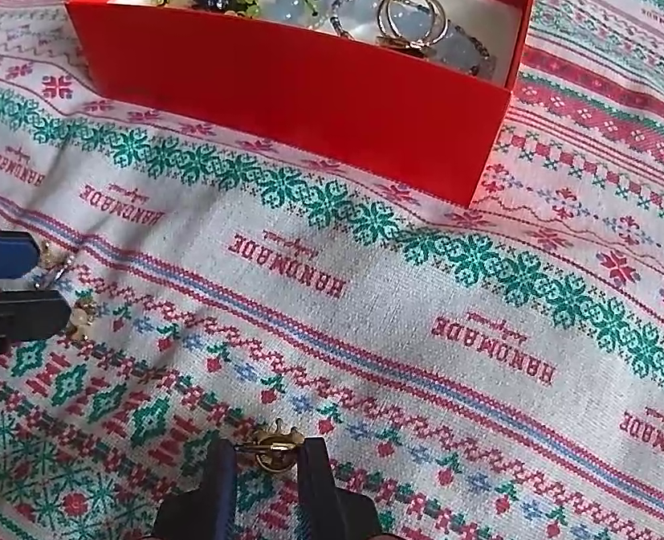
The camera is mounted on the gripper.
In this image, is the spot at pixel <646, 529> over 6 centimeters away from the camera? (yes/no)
Yes
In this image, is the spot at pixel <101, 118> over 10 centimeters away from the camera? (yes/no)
Yes
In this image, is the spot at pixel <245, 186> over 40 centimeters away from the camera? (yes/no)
No
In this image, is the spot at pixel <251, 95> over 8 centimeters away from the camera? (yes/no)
Yes
